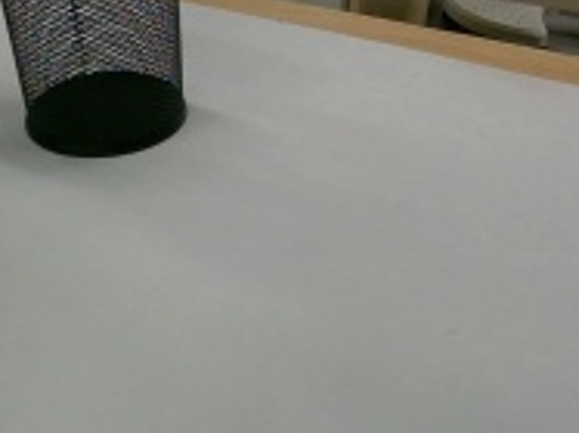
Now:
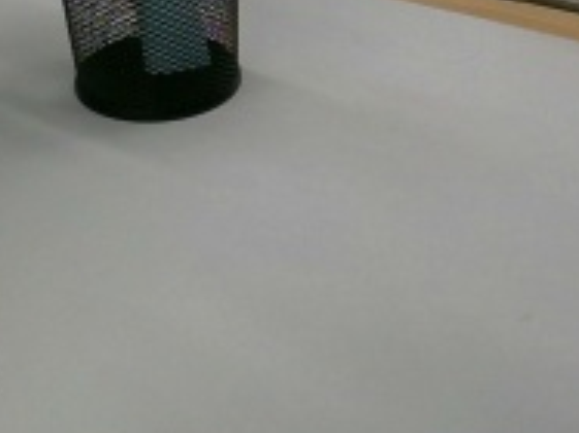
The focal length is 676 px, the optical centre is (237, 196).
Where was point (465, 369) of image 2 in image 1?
[399, 385]
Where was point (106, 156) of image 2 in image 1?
[57, 192]
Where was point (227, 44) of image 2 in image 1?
[172, 82]
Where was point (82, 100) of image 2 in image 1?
[32, 138]
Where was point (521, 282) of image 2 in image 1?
[451, 301]
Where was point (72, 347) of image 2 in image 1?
[24, 381]
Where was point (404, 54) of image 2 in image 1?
[343, 85]
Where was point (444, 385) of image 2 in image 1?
[379, 400]
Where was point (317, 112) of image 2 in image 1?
[260, 144]
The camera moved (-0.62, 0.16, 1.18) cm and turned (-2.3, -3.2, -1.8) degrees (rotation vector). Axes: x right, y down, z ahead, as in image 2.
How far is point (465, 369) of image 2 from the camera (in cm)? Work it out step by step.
Same point in image 1: (399, 385)
Lens distortion: small
With the camera's turn undone = (399, 385) rotated by (2.3, 3.2, 1.8) degrees = (432, 364)
Disparity in x = 432 − 465 = -33 px
Pixels from centre = 432 − 237 = 195 px
Depth = (focal length × move right − pixels from centre × move ahead) ÷ disparity = (676 × (-0.62) − 195 × 1.18) ÷ (-33) = (-419.12 − 230.1) ÷ (-33) = -649.22 ÷ (-33) = 19.7 cm
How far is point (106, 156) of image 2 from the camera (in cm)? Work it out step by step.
Same point in image 1: (57, 192)
Lens distortion: small
With the camera's turn undone = (57, 192) rotated by (2.3, 3.2, 1.8) degrees = (97, 160)
Disparity in x = 97 − 106 = -9 px, too small to triangulate
Estimated depth ≈ 28.9 cm
